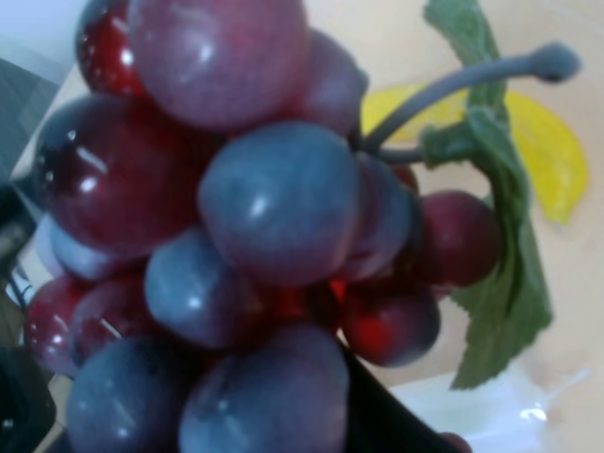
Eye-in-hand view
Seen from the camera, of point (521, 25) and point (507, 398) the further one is point (521, 25).
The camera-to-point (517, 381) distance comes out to 11.7 inches.
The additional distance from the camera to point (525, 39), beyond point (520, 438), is 1.9 inches.
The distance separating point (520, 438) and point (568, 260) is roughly 3.8 inches.
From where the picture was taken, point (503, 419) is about 11.7 inches away.
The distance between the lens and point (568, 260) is 12.1 inches.
